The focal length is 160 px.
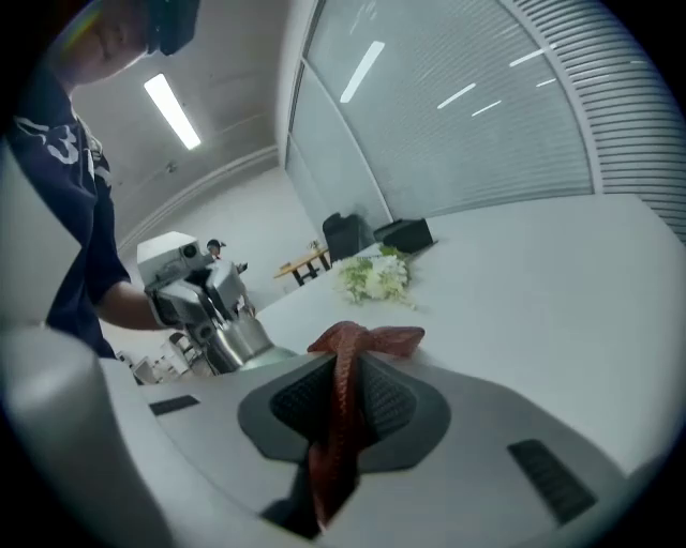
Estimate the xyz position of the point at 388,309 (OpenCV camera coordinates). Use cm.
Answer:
(7.5, 6.7, 27.6)

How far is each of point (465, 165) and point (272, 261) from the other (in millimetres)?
2969

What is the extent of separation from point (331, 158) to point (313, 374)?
1652mm

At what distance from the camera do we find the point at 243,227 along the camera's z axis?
2650 mm

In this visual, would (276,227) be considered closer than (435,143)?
No

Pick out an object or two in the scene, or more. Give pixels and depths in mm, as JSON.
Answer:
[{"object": "black box", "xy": [403, 233], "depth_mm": 449}, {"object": "cloth", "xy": [343, 395], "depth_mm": 84}, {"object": "container", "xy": [239, 339], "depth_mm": 114}]

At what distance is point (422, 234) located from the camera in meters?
0.446

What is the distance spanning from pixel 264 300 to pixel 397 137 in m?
3.039

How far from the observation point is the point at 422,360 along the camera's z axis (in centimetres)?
15.6

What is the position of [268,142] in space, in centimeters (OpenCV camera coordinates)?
(-138.1, -232.0, 229.5)

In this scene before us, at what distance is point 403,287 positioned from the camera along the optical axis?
315 millimetres

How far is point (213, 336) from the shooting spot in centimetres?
10.9

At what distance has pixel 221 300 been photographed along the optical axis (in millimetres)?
115

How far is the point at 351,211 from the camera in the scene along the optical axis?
1552 mm

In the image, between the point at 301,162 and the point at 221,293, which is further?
the point at 301,162

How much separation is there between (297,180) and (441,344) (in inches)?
114.66

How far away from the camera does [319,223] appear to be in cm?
256.0

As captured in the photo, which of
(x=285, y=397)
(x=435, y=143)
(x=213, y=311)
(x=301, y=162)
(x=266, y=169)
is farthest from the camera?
(x=266, y=169)
